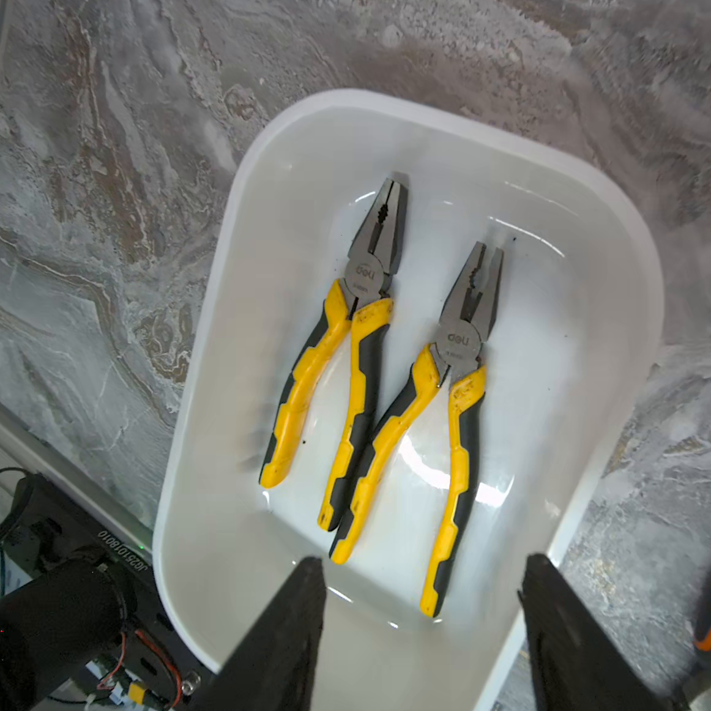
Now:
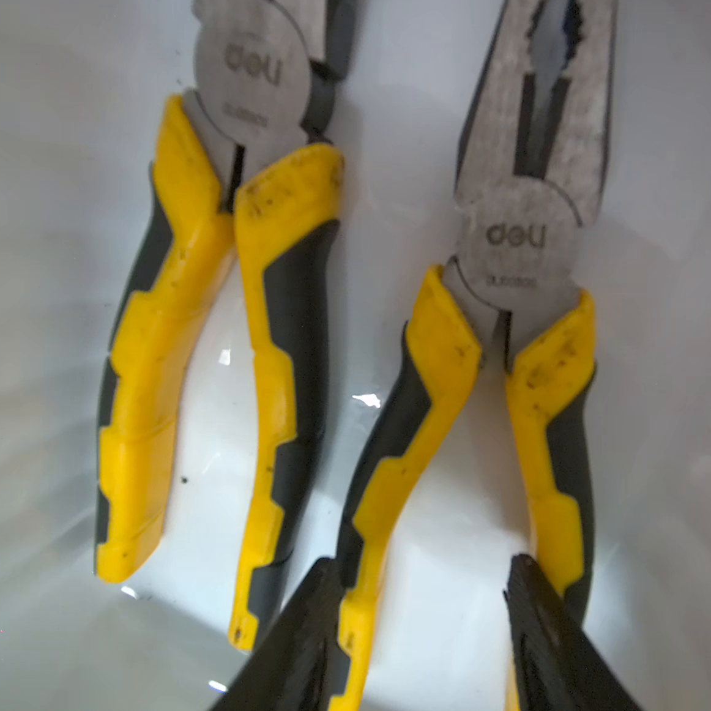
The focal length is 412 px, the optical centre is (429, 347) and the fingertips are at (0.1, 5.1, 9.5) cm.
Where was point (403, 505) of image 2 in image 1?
[397, 440]
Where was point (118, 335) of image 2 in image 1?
[297, 364]
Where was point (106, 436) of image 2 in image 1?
[283, 408]
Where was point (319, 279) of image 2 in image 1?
[379, 347]
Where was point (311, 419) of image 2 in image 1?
[371, 405]
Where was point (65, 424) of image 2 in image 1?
[262, 403]
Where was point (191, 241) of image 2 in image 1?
[334, 329]
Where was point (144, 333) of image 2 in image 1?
[309, 363]
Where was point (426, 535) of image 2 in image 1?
[406, 473]
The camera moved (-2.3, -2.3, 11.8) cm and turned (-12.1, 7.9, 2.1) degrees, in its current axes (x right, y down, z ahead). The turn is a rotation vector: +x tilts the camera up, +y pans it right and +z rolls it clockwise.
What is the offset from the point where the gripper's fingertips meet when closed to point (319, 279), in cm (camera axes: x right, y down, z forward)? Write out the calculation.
In image 1: (379, 347)
Lens distortion: small, but non-square pixels can throw off triangulation
Depth ~ 7.9 cm
Right of the camera = (x - centre x) * depth / focal length = (319 - 429) * 7.9 / 412 = -2.1 cm
Down from the camera = (y - centre y) * depth / focal length = (279 - 347) * 7.9 / 412 = -1.3 cm
From the fingertips = (right, down, depth) - fingertips = (-2.1, -1.3, 7.9) - (0.1, 5.1, 9.5) = (-2.2, -6.4, -1.6) cm
Between the fingers? no
